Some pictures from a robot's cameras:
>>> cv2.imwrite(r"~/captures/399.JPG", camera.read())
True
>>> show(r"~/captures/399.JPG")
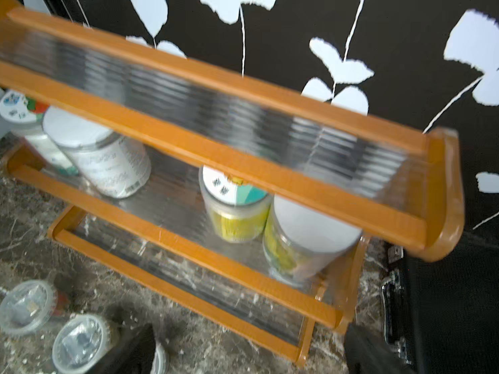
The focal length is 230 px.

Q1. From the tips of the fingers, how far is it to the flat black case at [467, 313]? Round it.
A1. about 44 cm

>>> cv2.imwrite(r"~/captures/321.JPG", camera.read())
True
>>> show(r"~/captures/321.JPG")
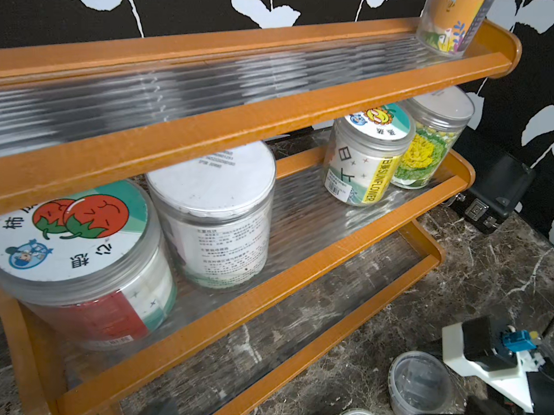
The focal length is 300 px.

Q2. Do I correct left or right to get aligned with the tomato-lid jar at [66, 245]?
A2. left

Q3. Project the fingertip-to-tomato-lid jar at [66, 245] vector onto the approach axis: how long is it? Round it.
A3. about 8 cm

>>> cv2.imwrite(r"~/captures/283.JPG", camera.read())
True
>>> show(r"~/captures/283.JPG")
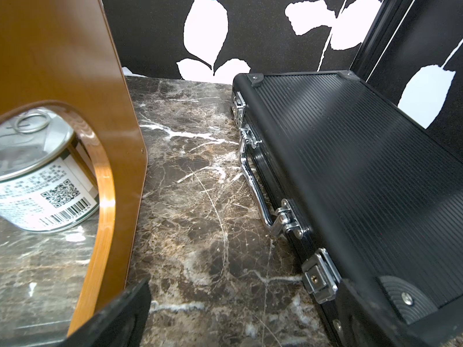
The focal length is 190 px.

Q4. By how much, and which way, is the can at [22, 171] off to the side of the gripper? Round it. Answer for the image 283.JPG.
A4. left 13 cm

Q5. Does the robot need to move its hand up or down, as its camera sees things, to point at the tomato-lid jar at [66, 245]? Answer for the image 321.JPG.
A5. up

